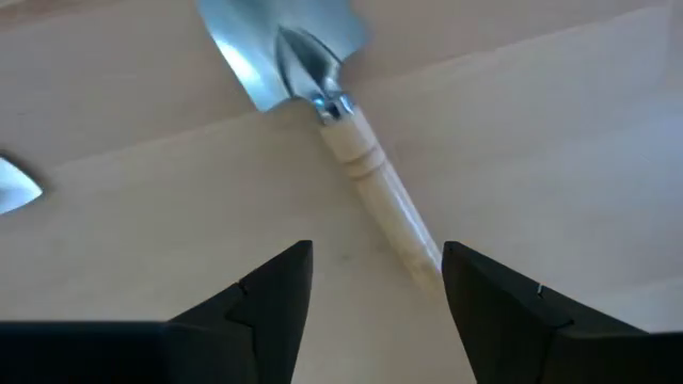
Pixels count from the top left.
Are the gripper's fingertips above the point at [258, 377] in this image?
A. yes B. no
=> A
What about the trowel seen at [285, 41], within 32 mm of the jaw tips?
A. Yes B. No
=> B
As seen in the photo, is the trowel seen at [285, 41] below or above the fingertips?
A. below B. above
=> B
